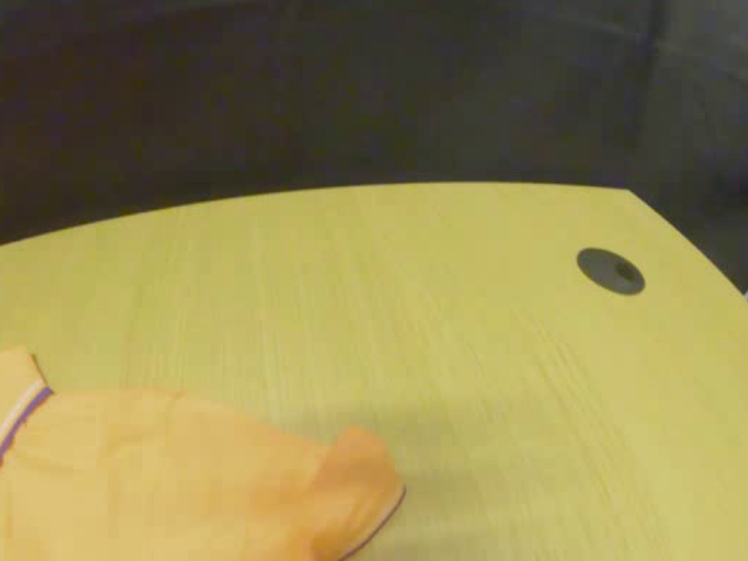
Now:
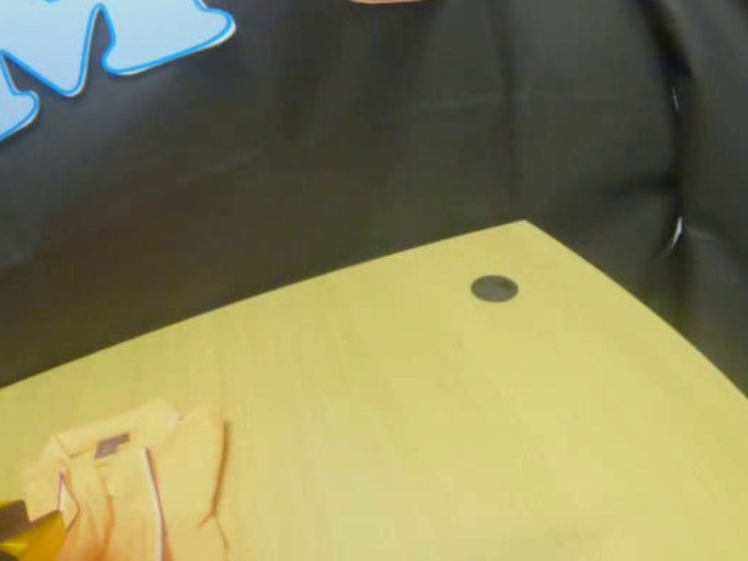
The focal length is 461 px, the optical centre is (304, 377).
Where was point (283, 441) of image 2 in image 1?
[201, 491]
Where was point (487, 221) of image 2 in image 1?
[584, 178]
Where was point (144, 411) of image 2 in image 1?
out of view
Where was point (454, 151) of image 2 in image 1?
[572, 71]
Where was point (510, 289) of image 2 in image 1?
[632, 279]
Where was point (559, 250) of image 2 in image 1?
[684, 245]
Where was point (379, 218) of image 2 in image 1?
[444, 129]
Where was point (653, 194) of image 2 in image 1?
out of view
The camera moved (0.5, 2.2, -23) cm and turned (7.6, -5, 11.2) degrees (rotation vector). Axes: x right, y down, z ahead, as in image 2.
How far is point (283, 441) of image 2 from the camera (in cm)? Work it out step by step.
Match in image 1: (201, 491)
Lens distortion: too large to triangulate
Estimated depth ≈ 41.6 cm
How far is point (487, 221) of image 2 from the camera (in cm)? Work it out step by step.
Match in image 1: (584, 178)
Lens distortion: too large to triangulate
Estimated depth ≈ 60.7 cm
